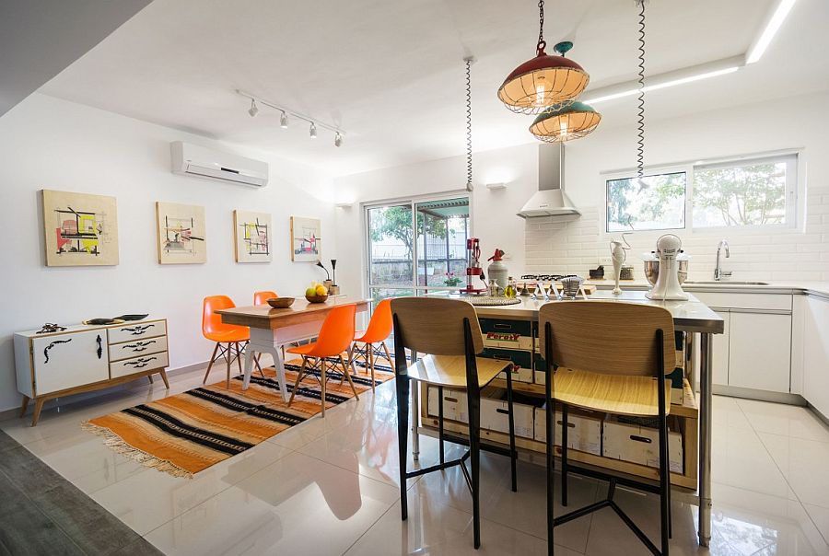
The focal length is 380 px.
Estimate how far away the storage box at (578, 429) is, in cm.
177.6
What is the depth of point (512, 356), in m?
1.984
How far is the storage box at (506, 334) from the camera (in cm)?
200.4
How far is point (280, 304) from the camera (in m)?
3.484
